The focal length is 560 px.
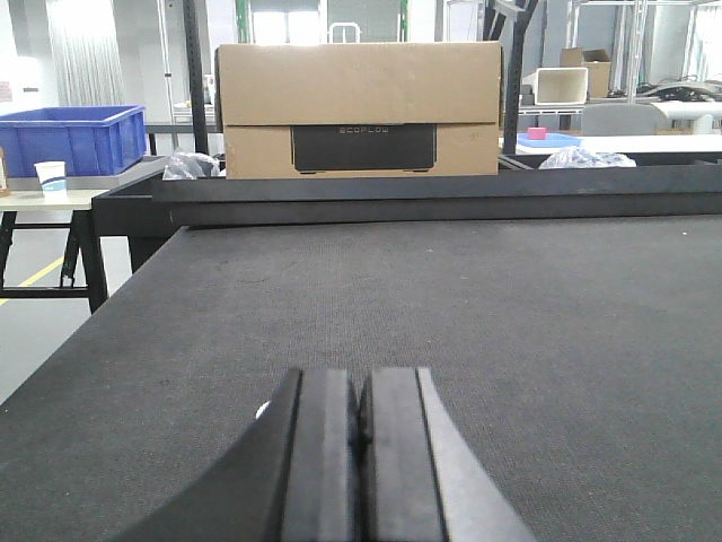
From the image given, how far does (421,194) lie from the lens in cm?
93.0

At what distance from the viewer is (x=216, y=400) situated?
0.422 m

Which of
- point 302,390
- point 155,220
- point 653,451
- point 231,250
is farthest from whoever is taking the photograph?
point 155,220

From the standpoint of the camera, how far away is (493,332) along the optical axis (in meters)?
0.524

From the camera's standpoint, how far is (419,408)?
92 millimetres

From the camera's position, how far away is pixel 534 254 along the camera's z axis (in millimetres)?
746

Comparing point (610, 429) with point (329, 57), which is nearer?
point (610, 429)

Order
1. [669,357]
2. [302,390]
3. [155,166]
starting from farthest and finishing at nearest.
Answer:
[155,166]
[669,357]
[302,390]

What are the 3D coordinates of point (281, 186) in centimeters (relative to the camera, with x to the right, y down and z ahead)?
(-10.9, -9.8, 91.4)

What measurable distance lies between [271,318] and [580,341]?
11.54 inches

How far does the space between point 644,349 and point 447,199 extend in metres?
0.495

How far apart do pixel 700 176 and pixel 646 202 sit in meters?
0.099

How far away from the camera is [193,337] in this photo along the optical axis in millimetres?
530

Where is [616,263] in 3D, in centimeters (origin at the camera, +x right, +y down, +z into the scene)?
(33.8, 2.1, 70.7)

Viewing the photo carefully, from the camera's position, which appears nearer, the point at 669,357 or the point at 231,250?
the point at 669,357

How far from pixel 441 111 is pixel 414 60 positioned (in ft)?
0.303

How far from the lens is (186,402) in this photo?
1.377 feet

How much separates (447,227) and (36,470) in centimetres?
67.1

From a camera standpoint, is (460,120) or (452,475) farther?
(460,120)

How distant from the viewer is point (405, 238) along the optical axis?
0.836 meters

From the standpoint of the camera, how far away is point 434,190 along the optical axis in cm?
93.0

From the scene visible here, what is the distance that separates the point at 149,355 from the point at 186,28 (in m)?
1.323

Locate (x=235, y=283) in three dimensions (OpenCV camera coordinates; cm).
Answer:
(-13.5, 4.5, 67.0)
